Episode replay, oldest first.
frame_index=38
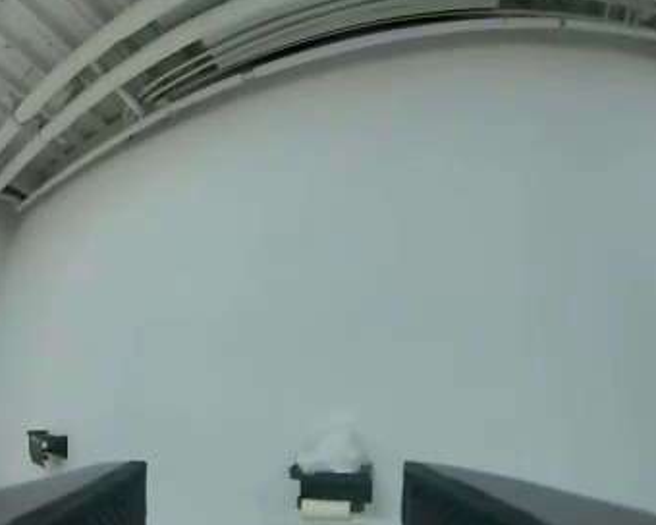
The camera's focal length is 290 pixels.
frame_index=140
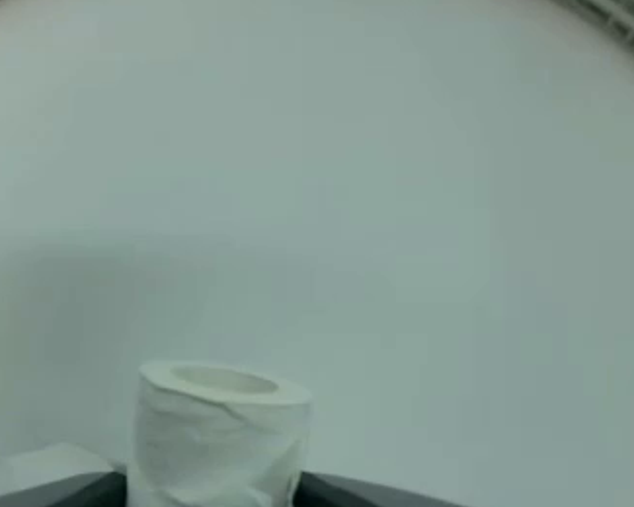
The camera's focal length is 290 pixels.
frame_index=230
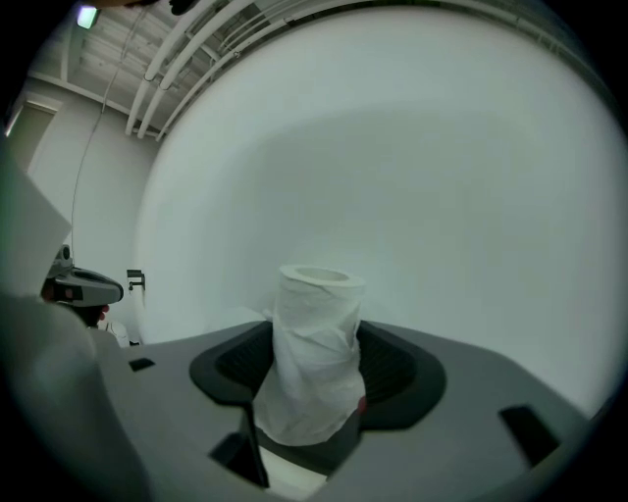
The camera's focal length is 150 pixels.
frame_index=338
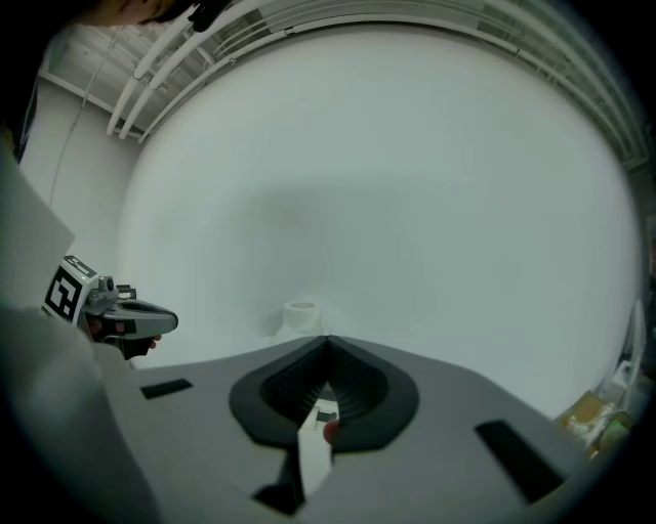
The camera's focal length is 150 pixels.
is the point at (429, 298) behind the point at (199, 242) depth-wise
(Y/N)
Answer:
N
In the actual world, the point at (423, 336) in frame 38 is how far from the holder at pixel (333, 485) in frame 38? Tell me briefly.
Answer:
About 36.9 centimeters apart.
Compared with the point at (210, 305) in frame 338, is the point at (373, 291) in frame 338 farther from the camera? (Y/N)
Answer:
N
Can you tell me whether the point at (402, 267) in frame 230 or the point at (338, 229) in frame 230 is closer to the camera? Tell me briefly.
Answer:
The point at (402, 267) in frame 230 sits closer.
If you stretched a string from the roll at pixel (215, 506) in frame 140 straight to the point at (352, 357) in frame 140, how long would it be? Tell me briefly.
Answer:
Straight line: 14.9 centimeters.
